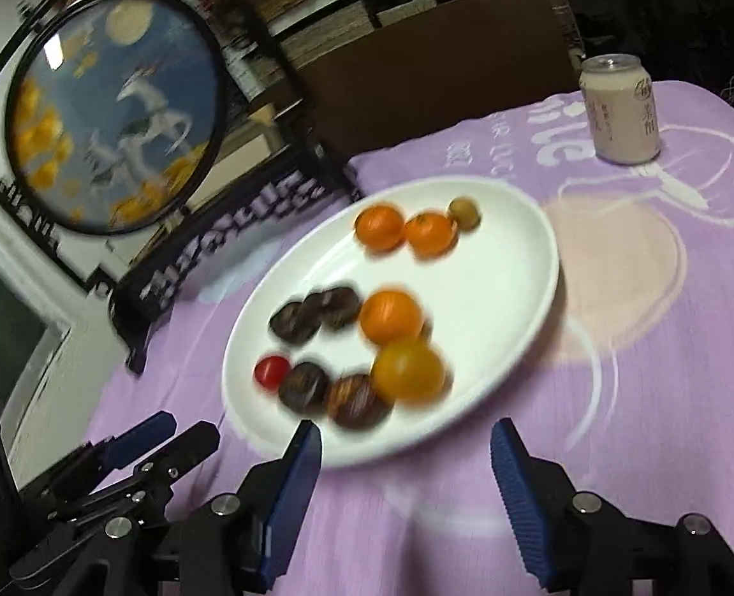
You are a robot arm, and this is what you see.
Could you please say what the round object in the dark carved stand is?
It is a decorative round panel with a picture of deer on it.
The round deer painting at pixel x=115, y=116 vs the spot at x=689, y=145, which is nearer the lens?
The spot at x=689, y=145.
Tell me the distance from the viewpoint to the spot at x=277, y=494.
Approximately 8.1 centimetres.
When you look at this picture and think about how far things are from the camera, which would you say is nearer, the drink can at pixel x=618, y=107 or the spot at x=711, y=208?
The spot at x=711, y=208.
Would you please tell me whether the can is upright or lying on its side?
Upright
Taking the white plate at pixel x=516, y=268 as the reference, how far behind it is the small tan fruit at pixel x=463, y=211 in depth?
Approximately 4.5 centimetres.
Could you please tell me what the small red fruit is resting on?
A white plate
